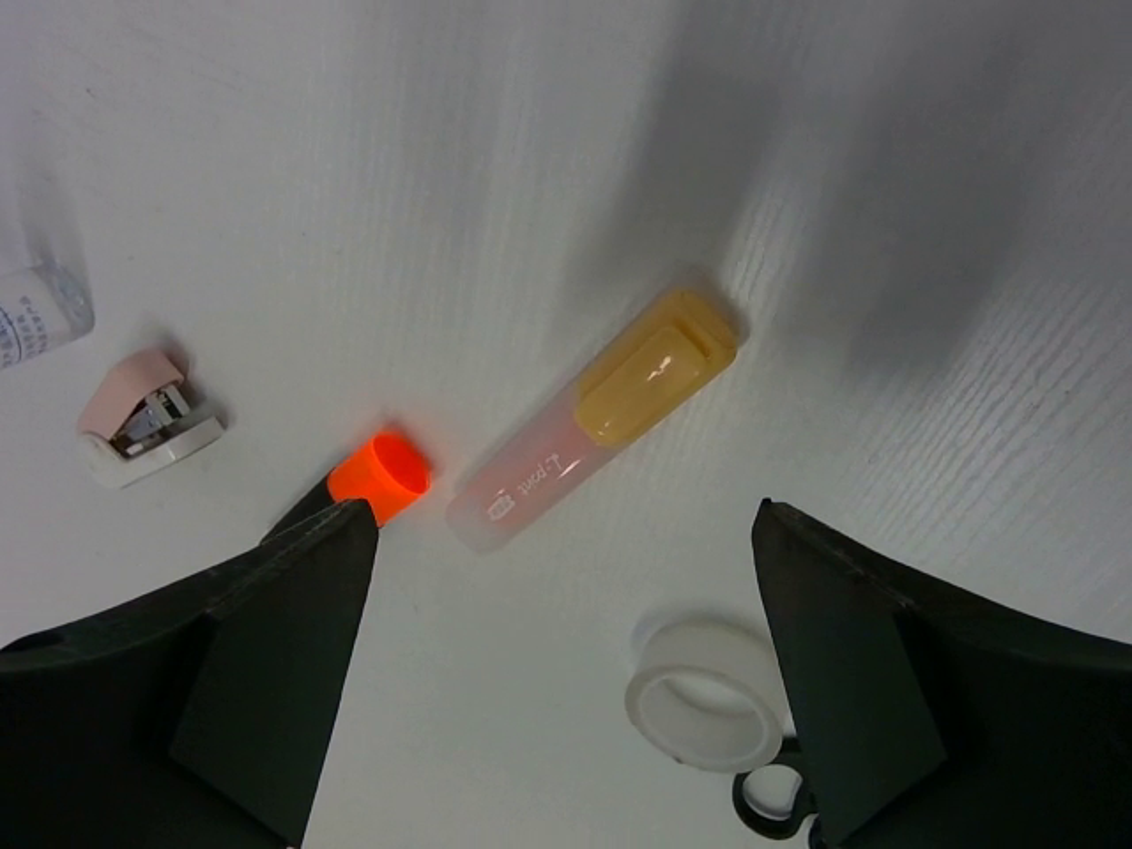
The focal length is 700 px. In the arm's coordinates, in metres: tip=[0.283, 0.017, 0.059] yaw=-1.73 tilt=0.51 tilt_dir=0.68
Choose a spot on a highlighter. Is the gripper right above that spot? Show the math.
Highlighter: at (678, 344)
Where the gripper would land: (626, 423)
Offset right in the picture ≈ 0.011 m
Offset up in the picture ≈ 0.024 m
Picture right, in the arm's axes = (cos(yaw), sin(yaw)) = (cos(-1.73), sin(-1.73)) = (-0.159, -0.987)
Picture up, in the arm's axes = (-sin(yaw), cos(yaw)) = (0.987, -0.159)
Move = offset right × picture right + offset up × picture up = 0.011 × (-0.159, -0.987) + 0.024 × (0.987, -0.159) = (0.022, -0.015) m
Target = tip + move = (0.283, 0.017) + (0.022, -0.015) = (0.305, 0.002) m
Distance to move = √(0.022² + (-0.015)²) = 0.027 m
Lined up (within 0.02 m)? 0.027 ≥ 0.02, so no
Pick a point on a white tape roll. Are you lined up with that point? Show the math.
White tape roll: at (704, 697)
Where the gripper would land: (626, 423)
Offset right in the picture ≈ 0.026 m
Offset up in the picture ≈ -0.113 m
Picture right, in the arm's axes = (cos(yaw), sin(yaw)) = (cos(-1.73), sin(-1.73)) = (-0.159, -0.987)
Picture up, in the arm's axes = (-sin(yaw), cos(yaw)) = (0.987, -0.159)
Move = offset right × picture right + offset up × picture up = 0.026 × (-0.159, -0.987) + (-0.113) × (0.987, -0.159) = (-0.116, -0.008) m
Target = tip + move = (0.283, 0.017) + (-0.116, -0.008) = (0.167, 0.009) m
Distance to move = √((-0.116)² + (-0.008)²) = 0.116 m
Lined up (within 0.02 m)? 0.116 ≥ 0.02, so no
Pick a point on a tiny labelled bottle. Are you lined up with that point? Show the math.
Tiny labelled bottle: at (45, 305)
Where the gripper would land: (626, 423)
Offset right in the picture ≈ -0.235 m
Offset up in the picture ≈ 0.004 m
Picture right, in the arm's axes = (cos(yaw), sin(yaw)) = (cos(-1.73), sin(-1.73)) = (-0.159, -0.987)
Picture up, in the arm's axes = (-sin(yaw), cos(yaw)) = (0.987, -0.159)
Move = offset right × picture right + offset up × picture up = -0.235 × (-0.159, -0.987) + 0.004 × (0.987, -0.159) = (0.041, 0.231) m
Target = tip + move = (0.283, 0.017) + (0.041, 0.231) = (0.324, 0.248) m
Distance to move = √(0.041² + 0.231²) = 0.235 m
Lined up (within 0.02 m)? 0.235 ≥ 0.02, so no
